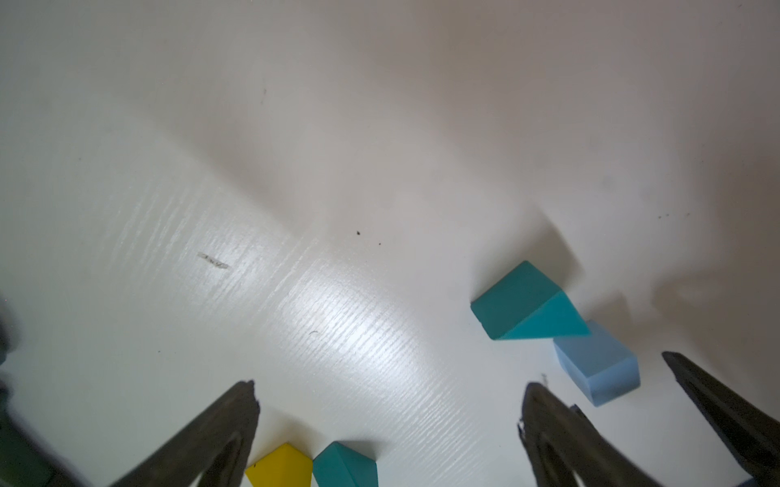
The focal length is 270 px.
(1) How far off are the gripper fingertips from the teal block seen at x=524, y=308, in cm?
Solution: 8.1 centimetres
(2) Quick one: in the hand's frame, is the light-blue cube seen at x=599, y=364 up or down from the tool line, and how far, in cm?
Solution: 3.5 centimetres down
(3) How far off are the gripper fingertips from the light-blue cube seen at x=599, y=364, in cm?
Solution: 12.7 centimetres
